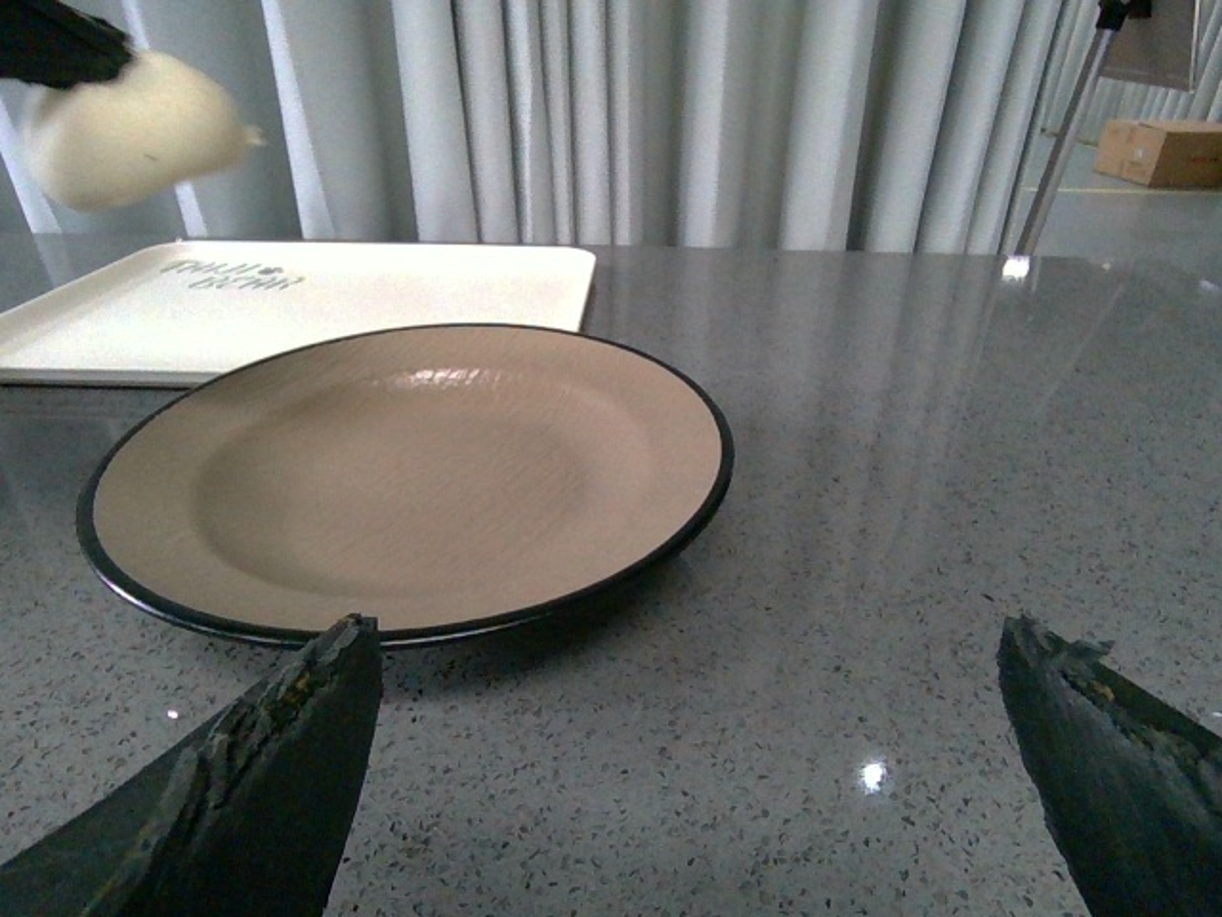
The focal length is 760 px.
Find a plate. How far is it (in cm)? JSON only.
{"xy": [411, 469], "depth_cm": 31.8}
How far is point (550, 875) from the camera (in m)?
0.185
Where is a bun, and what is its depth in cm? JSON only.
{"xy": [132, 130], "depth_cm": 26.5}
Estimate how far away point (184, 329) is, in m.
0.513
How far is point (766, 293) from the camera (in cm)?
59.8
